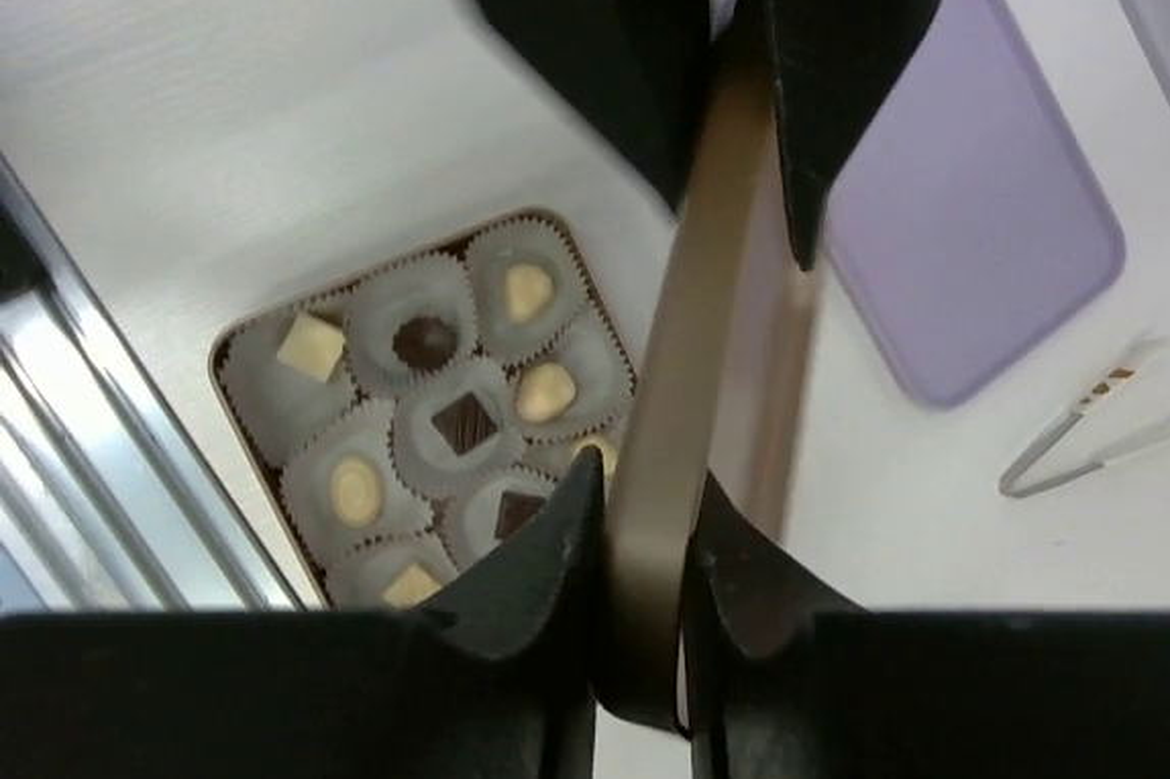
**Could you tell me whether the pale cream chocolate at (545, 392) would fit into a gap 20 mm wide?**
No

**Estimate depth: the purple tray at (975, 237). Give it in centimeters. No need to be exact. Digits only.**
55

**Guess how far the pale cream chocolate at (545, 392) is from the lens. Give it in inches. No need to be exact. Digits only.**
17

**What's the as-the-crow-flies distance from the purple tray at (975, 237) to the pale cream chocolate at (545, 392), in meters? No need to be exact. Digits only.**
0.32

